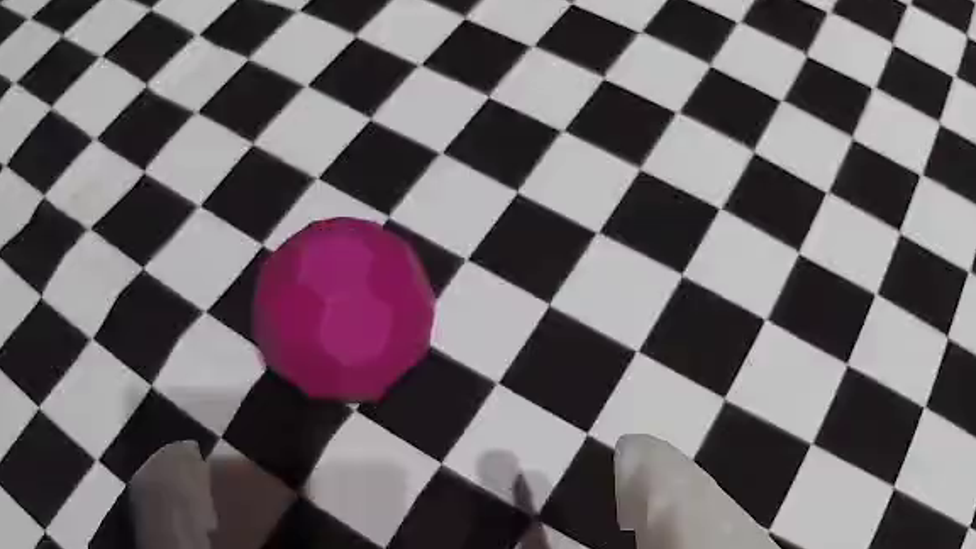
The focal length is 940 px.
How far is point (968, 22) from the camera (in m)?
0.239
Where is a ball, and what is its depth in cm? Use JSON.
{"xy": [344, 309], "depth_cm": 15.5}
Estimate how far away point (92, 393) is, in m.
0.176
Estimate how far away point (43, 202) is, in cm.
19.9
